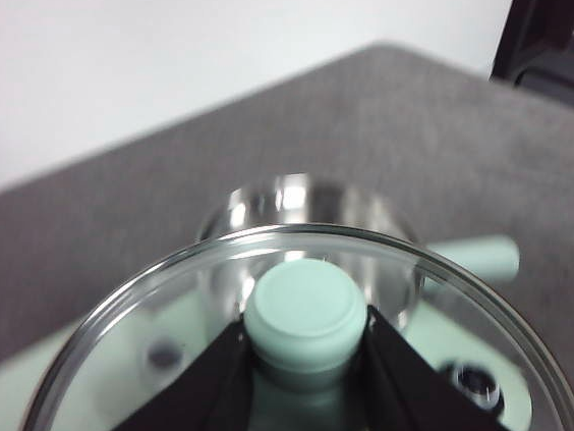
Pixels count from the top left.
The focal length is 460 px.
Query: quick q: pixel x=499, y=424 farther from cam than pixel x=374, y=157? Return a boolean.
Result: False
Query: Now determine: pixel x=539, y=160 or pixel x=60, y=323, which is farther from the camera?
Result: pixel x=539, y=160
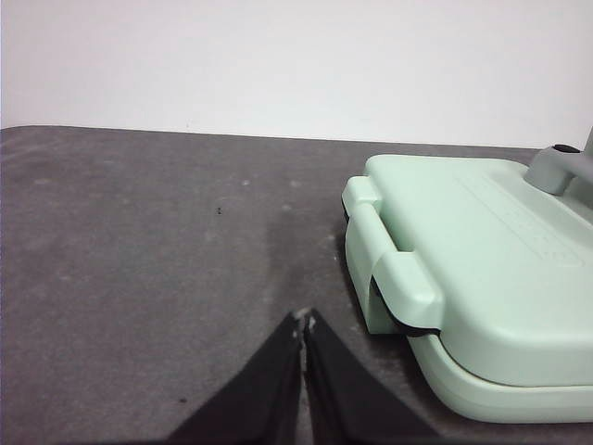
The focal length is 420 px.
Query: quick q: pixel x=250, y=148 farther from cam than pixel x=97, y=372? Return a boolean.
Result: True
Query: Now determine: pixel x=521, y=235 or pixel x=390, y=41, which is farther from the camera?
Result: pixel x=390, y=41
